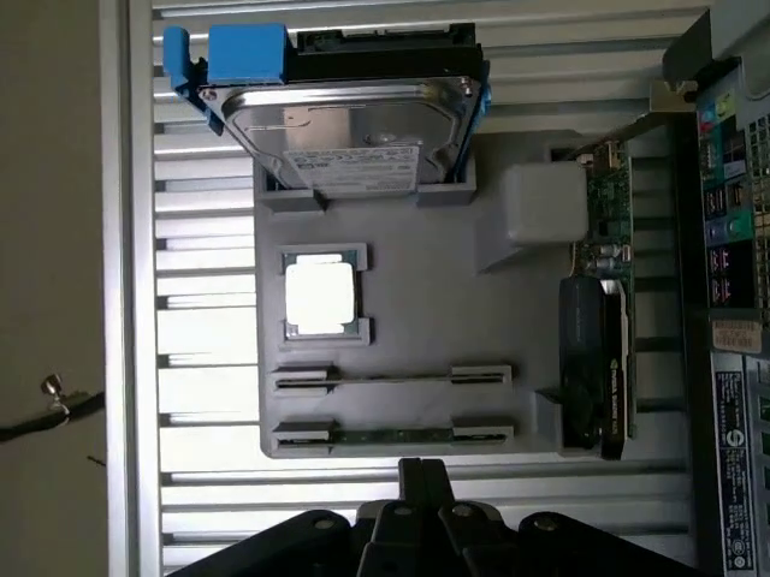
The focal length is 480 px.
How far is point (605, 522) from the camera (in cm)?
30.4
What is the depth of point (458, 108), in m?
0.178
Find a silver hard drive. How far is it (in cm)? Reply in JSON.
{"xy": [375, 137], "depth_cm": 20.0}
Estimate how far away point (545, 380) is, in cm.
30.0
